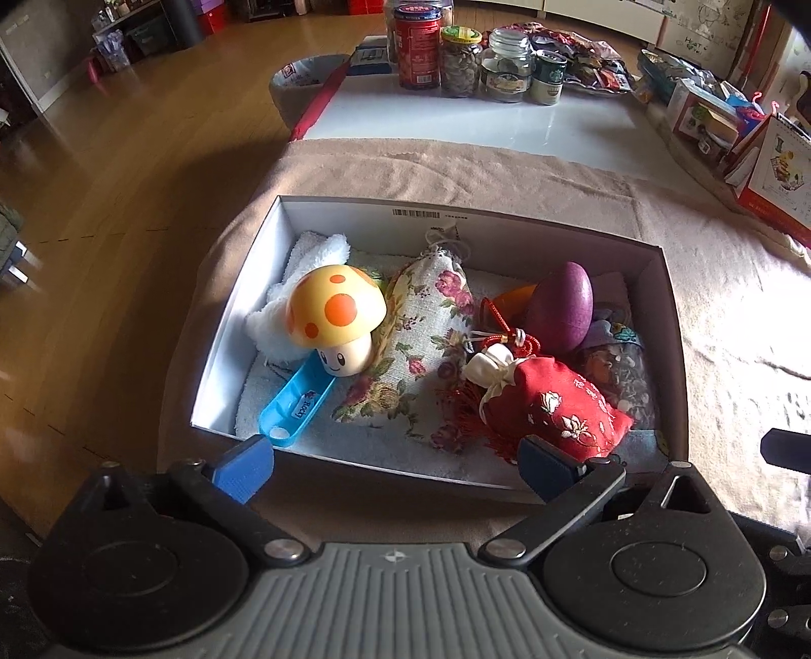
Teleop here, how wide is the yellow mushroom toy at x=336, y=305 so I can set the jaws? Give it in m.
Approximately 0.065m
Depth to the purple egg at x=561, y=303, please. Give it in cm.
Approximately 24.2cm
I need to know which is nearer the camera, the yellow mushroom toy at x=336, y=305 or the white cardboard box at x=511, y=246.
The yellow mushroom toy
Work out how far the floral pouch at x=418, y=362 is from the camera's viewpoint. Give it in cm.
Approximately 24.9cm
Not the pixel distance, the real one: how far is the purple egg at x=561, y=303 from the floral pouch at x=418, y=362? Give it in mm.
Approximately 108mm
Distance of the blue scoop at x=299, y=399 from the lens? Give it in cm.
Approximately 25.5cm
